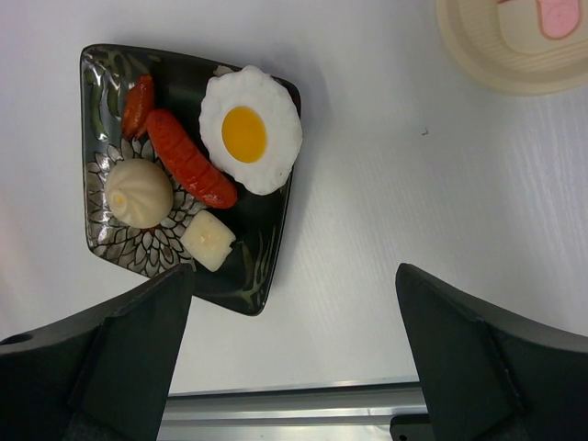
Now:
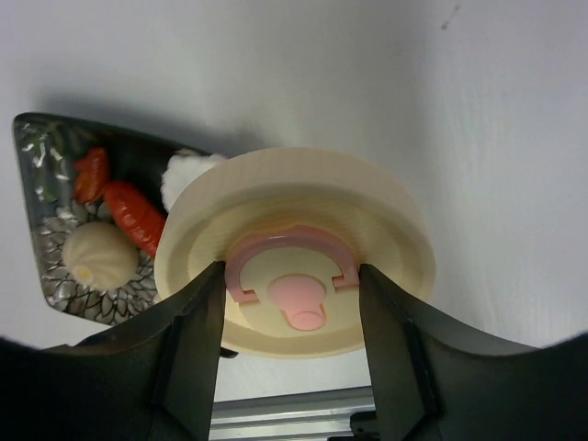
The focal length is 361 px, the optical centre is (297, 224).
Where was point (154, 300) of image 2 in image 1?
[184, 252]
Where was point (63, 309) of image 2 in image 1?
[101, 254]
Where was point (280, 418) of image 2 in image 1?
[308, 416]
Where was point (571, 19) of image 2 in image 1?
out of view
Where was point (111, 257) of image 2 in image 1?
[146, 187]
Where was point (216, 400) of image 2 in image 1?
[240, 386]
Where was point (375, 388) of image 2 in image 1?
on the gripper
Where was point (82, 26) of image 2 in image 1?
out of view
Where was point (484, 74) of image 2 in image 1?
out of view
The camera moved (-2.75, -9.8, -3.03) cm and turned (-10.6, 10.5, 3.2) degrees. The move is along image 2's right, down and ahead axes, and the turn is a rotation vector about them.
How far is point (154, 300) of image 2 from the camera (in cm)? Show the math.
Same point in image 1: (184, 252)
Lens distortion: small
Without the rotation = (184, 252) rotated by (10.6, -10.5, -3.2) degrees = (106, 193)
Parallax in y = 193 - 300 = -107 px
Pixels from centre = 193 - 224 = -31 px
Depth = (focal length * move down - pixels from centre * move ahead) / parallax = (361 * (-9.8) - (-31) * (-3.03)) / (-107) = (-3537.8 - 93.93) / (-107) = -3631.73 / (-107) = 33.9 cm
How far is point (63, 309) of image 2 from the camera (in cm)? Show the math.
Same point in image 1: (101, 254)
Lens distortion: small
Without the rotation = (101, 254) rotated by (10.6, -10.5, -3.2) degrees = (5, 201)
Parallax in y = 201 - 309 = -108 px
Pixels from centre = 201 - 224 = -23 px
Depth = (focal length * move down - pixels from centre * move ahead) / parallax = (361 * (-9.8) - (-23) * (-3.03)) / (-108) = (-3537.8 - 69.69) / (-108) = -3607.49 / (-108) = 33.4 cm
